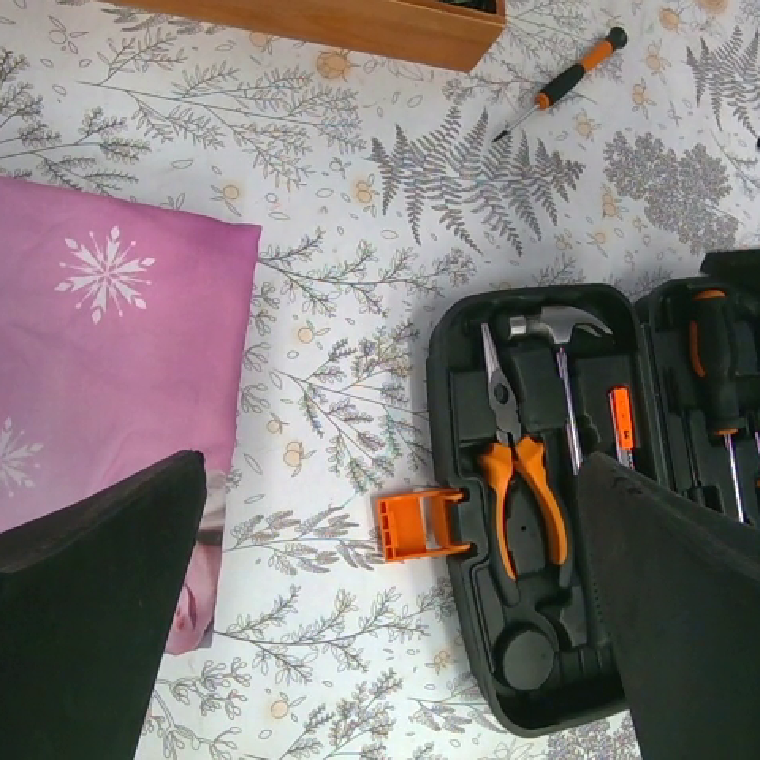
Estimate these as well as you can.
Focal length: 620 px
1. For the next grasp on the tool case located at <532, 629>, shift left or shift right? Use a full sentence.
To grasp the tool case located at <532, 629>, the jaws have to slide right.
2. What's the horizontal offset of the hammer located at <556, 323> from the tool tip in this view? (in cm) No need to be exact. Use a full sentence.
The off-center distance of the hammer located at <556, 323> from the gripper centerline is 10 cm to the right.
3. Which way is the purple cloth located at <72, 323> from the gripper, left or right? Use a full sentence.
To bring the tool in line with the purple cloth located at <72, 323>, nudge it left.
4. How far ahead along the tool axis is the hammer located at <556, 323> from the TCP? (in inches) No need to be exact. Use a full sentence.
The approach-axis offset between the TCP and the hammer located at <556, 323> is 8 in.
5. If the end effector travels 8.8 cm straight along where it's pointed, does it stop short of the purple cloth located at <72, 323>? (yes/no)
Yes.
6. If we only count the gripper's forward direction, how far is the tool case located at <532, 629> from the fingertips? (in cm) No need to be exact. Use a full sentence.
The fingertips would draw level with the tool case located at <532, 629> after a forward move of 4 cm.
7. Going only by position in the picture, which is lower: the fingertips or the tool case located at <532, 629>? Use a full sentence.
In the picture, the tool case located at <532, 629> appears lower than the fingertips.
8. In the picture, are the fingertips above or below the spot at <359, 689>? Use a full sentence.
The fingertips appear above the spot at <359, 689> in the picture.
